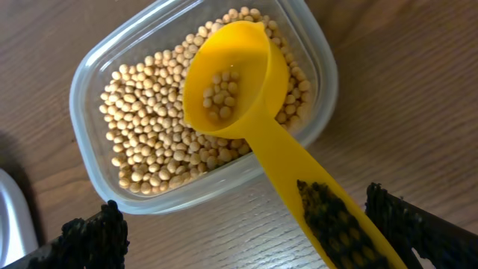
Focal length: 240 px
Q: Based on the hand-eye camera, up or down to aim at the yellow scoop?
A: up
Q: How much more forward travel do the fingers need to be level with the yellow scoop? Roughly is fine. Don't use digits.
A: eight centimetres
